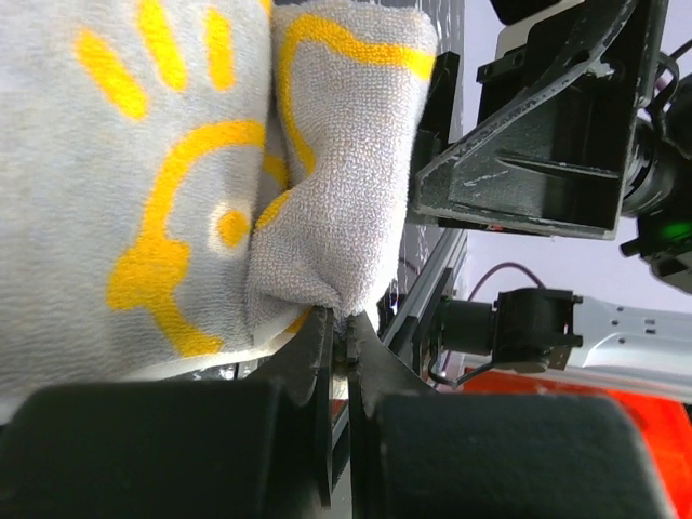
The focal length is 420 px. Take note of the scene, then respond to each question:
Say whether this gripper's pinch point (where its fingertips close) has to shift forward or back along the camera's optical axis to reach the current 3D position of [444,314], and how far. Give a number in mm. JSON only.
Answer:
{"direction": "forward", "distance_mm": 336}

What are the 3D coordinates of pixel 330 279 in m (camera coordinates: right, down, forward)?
(-0.005, 0.005, 0.134)

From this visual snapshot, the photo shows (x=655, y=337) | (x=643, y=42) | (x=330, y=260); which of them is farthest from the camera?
(x=655, y=337)

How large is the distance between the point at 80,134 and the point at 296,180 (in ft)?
0.265

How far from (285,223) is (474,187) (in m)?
0.068

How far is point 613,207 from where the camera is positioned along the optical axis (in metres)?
0.157

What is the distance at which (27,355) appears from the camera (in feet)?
0.283

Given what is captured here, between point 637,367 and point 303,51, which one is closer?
point 303,51

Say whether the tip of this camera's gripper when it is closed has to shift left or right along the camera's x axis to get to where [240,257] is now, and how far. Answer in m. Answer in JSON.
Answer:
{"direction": "left", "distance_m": 0.034}

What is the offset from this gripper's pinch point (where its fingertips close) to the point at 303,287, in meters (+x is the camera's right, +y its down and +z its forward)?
(-0.012, -0.012, -0.014)

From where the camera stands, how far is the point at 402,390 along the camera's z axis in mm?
76

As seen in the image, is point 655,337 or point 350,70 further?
point 655,337

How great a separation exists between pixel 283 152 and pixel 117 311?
90 mm

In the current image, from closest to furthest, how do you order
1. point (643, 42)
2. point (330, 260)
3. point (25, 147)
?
point (25, 147), point (330, 260), point (643, 42)

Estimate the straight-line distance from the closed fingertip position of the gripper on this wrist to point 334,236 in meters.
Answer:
0.033

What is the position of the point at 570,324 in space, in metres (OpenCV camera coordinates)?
(0.228, 0.063, 0.429)

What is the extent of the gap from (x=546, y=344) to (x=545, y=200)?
0.996 ft

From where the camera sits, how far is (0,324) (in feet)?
0.267

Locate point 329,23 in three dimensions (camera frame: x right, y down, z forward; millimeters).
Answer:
(-6, -81, 142)

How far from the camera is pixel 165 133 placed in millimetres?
114

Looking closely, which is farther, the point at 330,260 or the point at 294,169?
the point at 294,169

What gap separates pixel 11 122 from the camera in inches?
3.17

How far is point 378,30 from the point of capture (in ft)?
0.452

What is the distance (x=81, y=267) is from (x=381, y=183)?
0.287 ft

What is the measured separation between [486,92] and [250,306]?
190 millimetres

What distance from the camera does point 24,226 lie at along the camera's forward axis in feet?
0.274

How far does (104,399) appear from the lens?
0.108 feet
